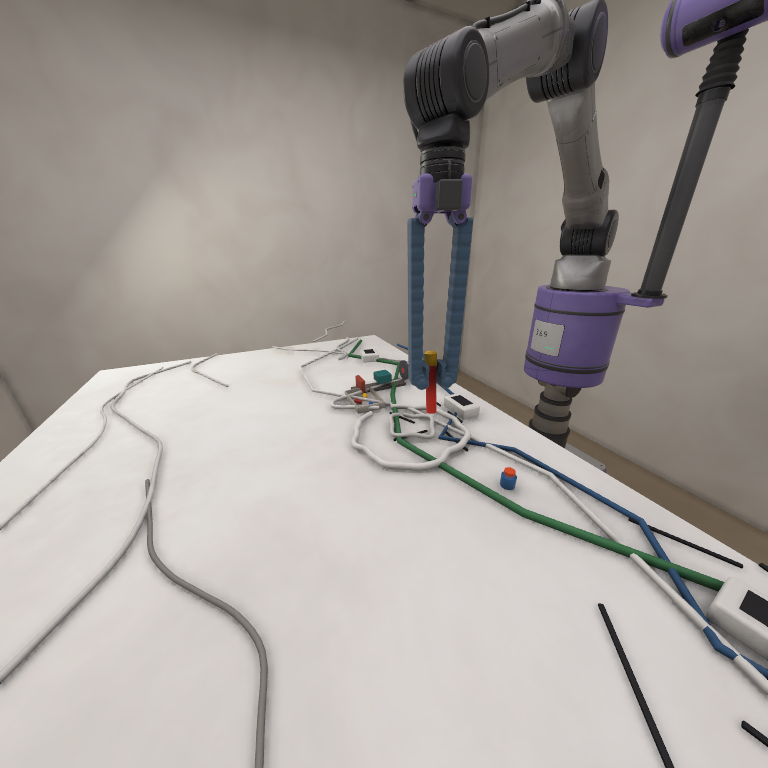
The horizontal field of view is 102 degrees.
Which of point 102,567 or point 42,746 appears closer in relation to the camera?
point 42,746

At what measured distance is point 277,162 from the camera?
77.26 inches

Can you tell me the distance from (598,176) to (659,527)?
34.33 inches

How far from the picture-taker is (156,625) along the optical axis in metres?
0.407

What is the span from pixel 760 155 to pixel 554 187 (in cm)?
93.0

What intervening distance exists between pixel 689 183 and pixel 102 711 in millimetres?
1515

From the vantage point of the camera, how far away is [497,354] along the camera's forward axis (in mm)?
2697

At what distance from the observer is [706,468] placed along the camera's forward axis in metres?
1.530

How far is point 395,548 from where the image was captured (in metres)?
0.506

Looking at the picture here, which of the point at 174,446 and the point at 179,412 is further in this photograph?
the point at 179,412

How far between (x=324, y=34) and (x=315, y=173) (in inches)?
28.03

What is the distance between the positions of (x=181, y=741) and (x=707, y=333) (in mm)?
2133

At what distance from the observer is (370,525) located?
54.9 centimetres

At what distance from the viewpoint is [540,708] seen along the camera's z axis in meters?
0.329

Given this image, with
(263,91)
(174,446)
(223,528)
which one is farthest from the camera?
(263,91)

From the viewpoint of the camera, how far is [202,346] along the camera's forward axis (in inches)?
85.30

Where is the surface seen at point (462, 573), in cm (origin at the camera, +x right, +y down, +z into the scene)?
(11.8, 28.6, 46.6)

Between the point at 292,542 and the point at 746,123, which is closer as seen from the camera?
the point at 292,542

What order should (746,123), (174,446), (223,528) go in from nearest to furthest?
1. (223,528)
2. (174,446)
3. (746,123)

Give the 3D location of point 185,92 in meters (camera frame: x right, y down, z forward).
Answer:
(-1.082, -1.589, 1.684)

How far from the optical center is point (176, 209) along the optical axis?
6.051 feet

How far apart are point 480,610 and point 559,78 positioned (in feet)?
3.100

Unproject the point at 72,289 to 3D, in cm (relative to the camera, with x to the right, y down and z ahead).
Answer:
(-180.0, -54.6, 178.5)
